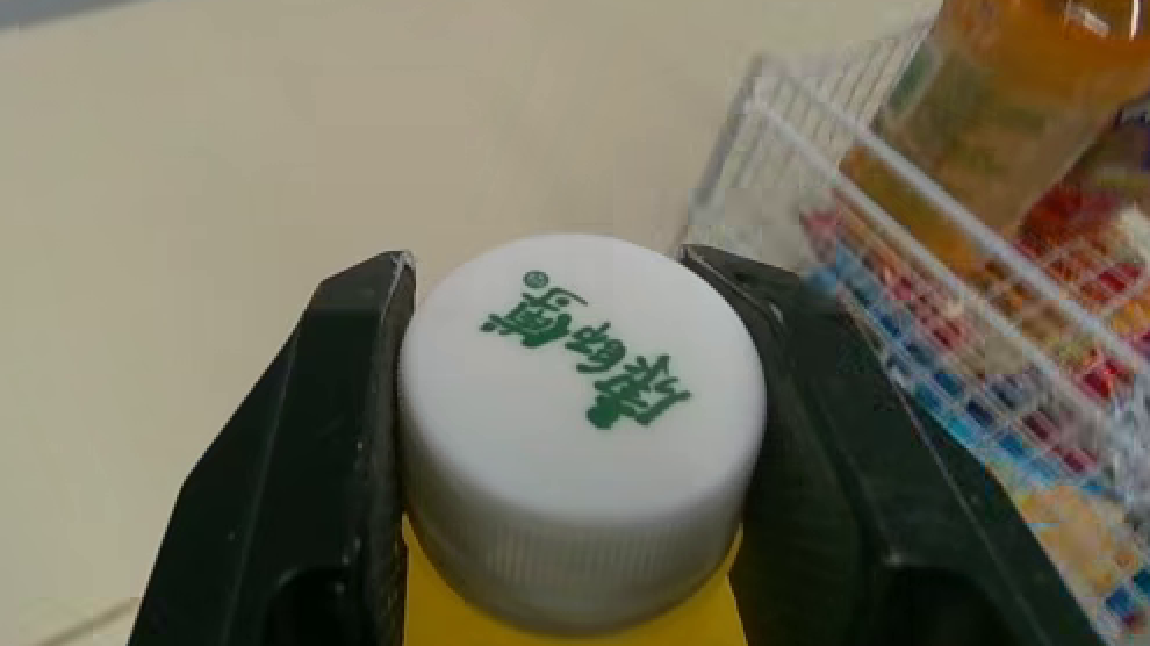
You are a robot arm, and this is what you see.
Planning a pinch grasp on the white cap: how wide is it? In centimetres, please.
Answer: Roughly 2.9 cm.
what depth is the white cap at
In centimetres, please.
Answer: About 7.4 cm.
